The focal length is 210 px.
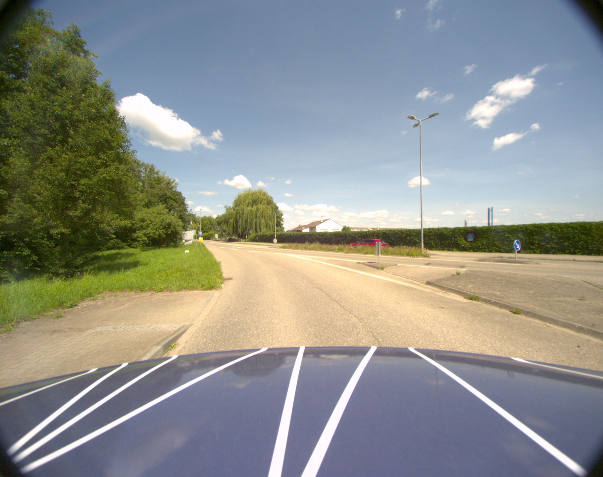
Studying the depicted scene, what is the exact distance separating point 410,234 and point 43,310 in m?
26.5

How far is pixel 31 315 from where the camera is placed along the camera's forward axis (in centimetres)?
412

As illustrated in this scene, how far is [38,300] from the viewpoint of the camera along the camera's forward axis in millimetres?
4949

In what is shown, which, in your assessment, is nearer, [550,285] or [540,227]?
[550,285]

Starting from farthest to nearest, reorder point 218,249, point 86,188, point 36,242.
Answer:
point 218,249 > point 36,242 > point 86,188

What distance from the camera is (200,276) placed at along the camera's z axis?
9.00 metres

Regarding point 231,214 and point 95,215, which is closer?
point 95,215

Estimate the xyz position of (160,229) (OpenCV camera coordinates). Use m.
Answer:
(-20.15, -1.60, 30.09)

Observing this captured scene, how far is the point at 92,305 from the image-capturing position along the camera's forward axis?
16.9ft

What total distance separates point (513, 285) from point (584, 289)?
5.45ft

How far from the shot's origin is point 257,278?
9097 millimetres

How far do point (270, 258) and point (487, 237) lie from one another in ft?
64.9

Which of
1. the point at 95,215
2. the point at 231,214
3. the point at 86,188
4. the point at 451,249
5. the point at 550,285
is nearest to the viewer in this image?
the point at 550,285

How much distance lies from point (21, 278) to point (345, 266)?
701 inches

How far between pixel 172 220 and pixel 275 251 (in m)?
18.9

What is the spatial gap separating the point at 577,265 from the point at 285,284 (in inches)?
734

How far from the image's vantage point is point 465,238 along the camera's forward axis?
2085 cm

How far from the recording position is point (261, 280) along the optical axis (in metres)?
8.84

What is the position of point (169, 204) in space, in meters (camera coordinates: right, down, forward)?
(-24.72, -6.64, 39.18)

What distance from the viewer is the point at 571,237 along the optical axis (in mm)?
16136

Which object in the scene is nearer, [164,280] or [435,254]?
[164,280]

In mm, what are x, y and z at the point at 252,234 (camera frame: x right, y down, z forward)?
(-14457, -1797, 61049)

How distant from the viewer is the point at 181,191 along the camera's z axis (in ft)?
143
